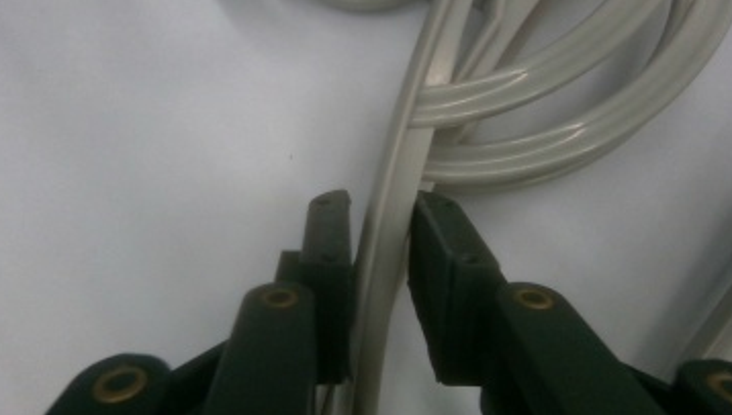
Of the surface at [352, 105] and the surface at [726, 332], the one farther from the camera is the surface at [352, 105].
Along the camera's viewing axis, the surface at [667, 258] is 14cm out.
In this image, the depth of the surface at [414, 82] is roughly 9cm.
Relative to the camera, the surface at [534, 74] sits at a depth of 9cm.
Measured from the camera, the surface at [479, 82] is 9cm away.
